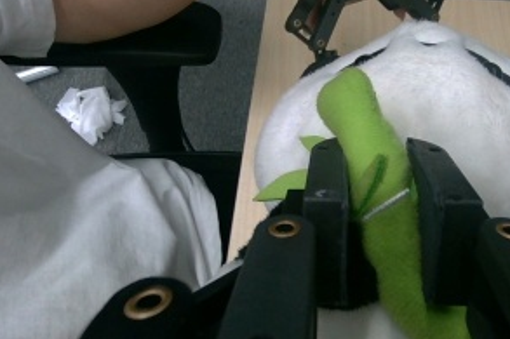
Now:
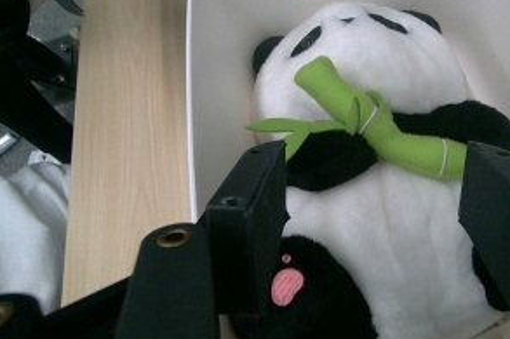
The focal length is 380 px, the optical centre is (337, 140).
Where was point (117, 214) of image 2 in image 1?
hidden
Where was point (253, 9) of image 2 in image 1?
hidden
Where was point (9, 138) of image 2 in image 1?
[52, 67]
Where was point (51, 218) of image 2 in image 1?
[177, 225]
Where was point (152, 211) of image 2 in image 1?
hidden
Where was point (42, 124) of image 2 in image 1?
[166, 118]
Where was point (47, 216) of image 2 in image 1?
[174, 223]
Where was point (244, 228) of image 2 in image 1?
on the gripper
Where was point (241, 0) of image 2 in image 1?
hidden
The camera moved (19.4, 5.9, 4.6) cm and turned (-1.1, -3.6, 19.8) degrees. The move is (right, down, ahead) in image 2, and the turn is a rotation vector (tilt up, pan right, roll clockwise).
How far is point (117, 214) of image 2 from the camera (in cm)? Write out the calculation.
In image 1: hidden, so can't triangulate
Depth by eye ≈ 32.0 cm
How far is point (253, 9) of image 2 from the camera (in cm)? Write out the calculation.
In image 1: hidden, so can't triangulate
Depth by eye ≈ 25.8 cm
